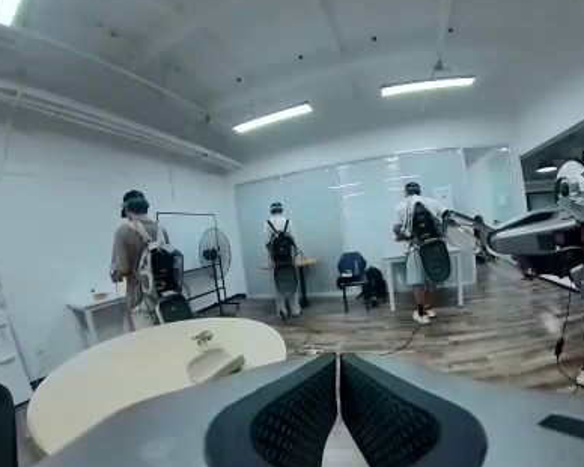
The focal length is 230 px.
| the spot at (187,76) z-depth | 119in |
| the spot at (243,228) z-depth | 186in |
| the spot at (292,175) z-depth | 166in |
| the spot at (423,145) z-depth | 127in |
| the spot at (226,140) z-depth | 181in |
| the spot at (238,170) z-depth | 186in |
